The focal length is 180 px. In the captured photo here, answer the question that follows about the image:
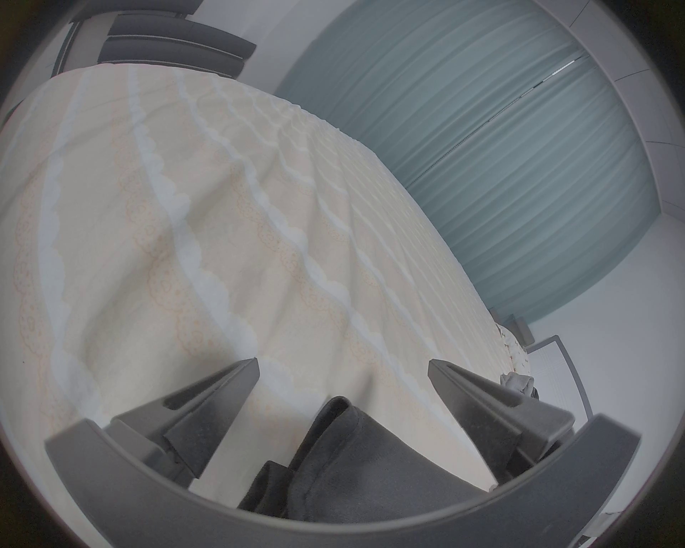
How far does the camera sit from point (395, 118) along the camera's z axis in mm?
1148

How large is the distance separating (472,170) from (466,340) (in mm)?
1356

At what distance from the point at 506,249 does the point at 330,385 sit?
1749 mm

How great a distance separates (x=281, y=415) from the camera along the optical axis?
0.251 ft

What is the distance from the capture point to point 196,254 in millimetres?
87

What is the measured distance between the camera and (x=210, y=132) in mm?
140

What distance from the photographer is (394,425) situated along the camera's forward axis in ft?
0.386

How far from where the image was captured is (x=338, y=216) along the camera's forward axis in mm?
221

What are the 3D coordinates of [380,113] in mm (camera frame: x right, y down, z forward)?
(310, -1273, 1176)

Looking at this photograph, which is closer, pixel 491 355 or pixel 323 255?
pixel 323 255

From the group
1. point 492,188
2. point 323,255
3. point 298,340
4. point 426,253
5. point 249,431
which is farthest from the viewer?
point 492,188

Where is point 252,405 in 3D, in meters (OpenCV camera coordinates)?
(-0.042, 0.062, 0.071)

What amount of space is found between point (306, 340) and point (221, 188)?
0.413ft

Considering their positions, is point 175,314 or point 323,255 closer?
point 175,314

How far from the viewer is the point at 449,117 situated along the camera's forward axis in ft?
3.227

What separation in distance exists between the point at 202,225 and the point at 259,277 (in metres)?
0.049

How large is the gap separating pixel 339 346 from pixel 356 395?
0.036 meters

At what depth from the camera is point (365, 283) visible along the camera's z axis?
0.617 ft

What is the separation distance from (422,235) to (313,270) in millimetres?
533

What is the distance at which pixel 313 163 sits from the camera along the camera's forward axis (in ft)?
0.855

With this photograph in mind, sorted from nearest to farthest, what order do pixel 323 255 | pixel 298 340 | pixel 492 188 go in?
1. pixel 298 340
2. pixel 323 255
3. pixel 492 188

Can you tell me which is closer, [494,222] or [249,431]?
[249,431]

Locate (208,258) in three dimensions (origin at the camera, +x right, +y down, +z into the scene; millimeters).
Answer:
(-75, -9, 92)
